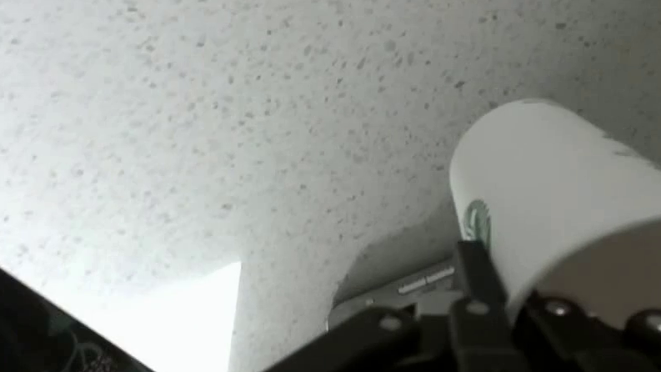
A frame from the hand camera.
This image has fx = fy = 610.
Question: Which is nearest the camera out of the white paper cup located at (563,183) and the surface at (37,46)?
Answer: The white paper cup located at (563,183)

Question: Any idea how far the surface at (187,323) is from the white paper cup located at (563,183)?
Answer: 34.6cm

Question: how far away is the surface at (530,120) from the camera in this shot
Answer: 19.1cm

Question: Quick one: depth of the surface at (470,271)?
Answer: 14.5cm

Question: Which is more close to camera, the surface at (655,257) or the surface at (71,324)?
Answer: The surface at (655,257)

